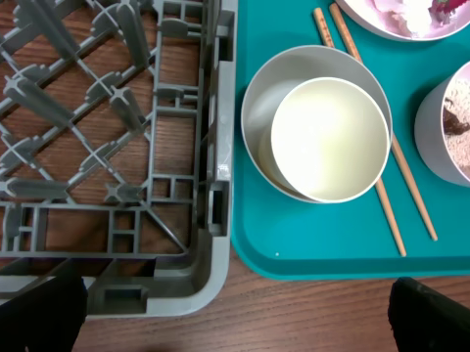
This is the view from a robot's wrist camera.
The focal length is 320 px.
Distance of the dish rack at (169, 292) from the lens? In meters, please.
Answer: Roughly 0.168 meters
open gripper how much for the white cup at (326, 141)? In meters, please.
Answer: Roughly 0.075 meters
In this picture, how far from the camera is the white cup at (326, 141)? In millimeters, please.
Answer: Roughly 195 millimeters
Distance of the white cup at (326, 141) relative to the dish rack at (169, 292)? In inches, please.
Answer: Roughly 4.9 inches
